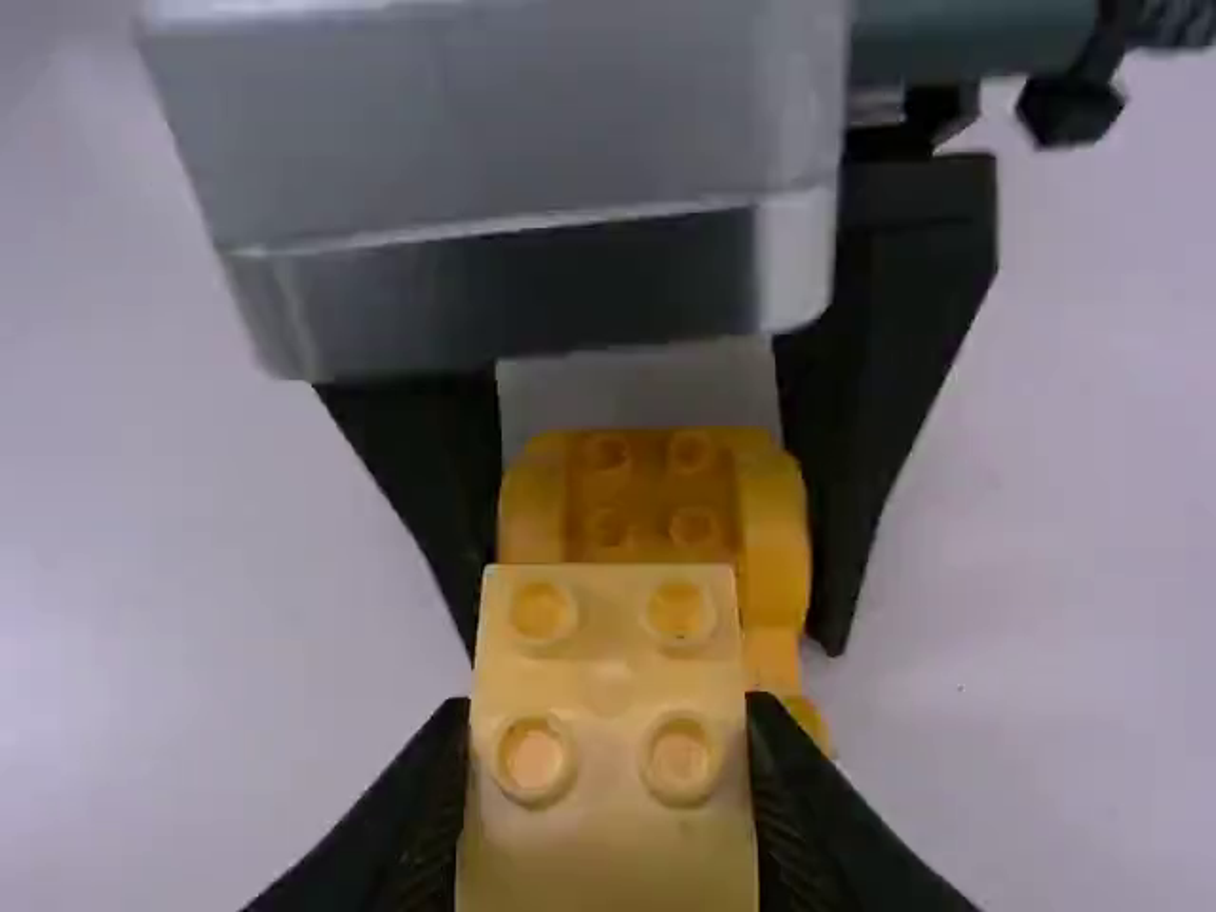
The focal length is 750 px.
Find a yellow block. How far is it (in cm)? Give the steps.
Location: (610, 797)
Opposite edges: (472, 738), (745, 738)
Size in the image = 745 - 472 = 273 px
Physical size ~ 3.1 cm
Distance from the camera = focal length * physical size / size in the image = 750 * 3.1 / 273 = 8.5 cm
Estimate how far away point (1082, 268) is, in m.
0.196
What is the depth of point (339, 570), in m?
0.167
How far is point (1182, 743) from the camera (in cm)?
14.3
